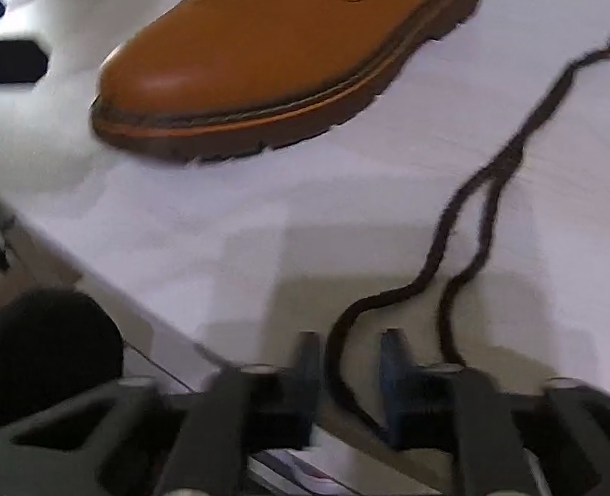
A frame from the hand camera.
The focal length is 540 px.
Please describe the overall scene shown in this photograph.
A tan shoe or boot with a thick sole is partly visible at the top of a pale surface, with a dark brown cord lying to its right. The dark, blurred fingers of a gripper extend into view along the bottom edge. Beyond the edge of the surface, at the lower left, a rounded black object and part of the floor can be seen.
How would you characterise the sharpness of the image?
Somewhat soft, with the foreground gripper blurred
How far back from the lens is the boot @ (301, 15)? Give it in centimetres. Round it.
24
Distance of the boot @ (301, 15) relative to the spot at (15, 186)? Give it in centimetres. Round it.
17
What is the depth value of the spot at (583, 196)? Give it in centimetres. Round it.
20
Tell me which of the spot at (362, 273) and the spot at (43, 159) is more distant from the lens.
spot at (43, 159)
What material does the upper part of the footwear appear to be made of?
Smooth leather or a leather-like material
